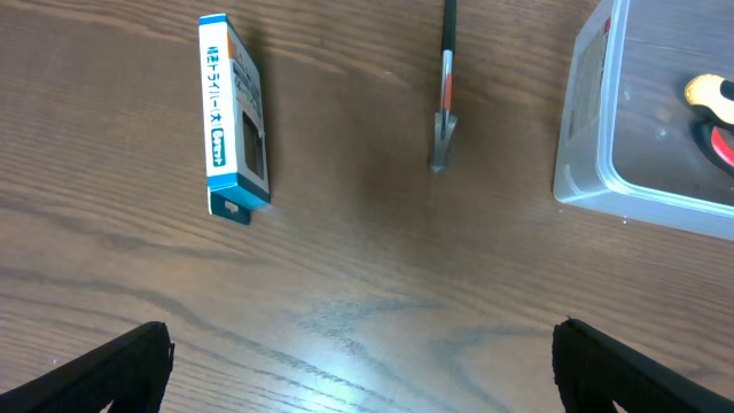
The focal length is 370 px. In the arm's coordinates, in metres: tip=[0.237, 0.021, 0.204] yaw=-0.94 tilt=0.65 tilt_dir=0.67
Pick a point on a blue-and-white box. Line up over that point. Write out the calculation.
Blue-and-white box: at (231, 69)
Going straight down, the gripper lands at: (375, 298)
Offset right in the image ≈ -0.104 m
Offset up in the image ≈ 0.160 m
Image right, in the arm's axes = (cos(yaw), sin(yaw)) = (cos(-0.94), sin(-0.94)) = (0.590, -0.808)
Image up, in the arm's axes = (-sin(yaw), cos(yaw)) = (0.808, 0.590)
Move = offset right · image right + offset up · image up = -0.104 · (0.590, -0.808) + 0.160 · (0.808, 0.590) = (0.068, 0.178) m
Goal = tip + move = (0.237, 0.021) + (0.068, 0.178) = (0.305, 0.199) m
Length of the move = √(0.068² + 0.178²) = 0.191 m
Lined up before moving (within 0.02 m)? 0.191 ≥ 0.02, so no
